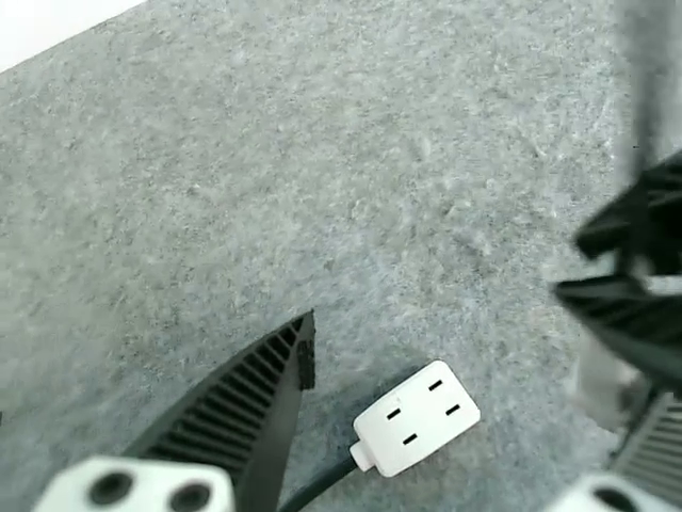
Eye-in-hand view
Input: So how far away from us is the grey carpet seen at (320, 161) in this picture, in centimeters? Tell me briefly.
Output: 28.7 cm.
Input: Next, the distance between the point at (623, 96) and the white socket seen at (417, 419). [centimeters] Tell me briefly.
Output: Best guess: 21.2 cm.
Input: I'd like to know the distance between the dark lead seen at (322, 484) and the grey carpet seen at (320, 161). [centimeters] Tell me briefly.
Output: The distance is about 17.4 cm.
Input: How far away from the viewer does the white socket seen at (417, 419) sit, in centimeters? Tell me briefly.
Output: 20.1 cm.
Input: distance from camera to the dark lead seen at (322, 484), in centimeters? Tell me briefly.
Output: Looks like 21.3 cm.
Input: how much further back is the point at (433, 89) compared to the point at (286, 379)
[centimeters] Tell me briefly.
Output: I'd say 18.4 cm.
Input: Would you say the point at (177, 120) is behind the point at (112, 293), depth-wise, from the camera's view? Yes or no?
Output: Yes.
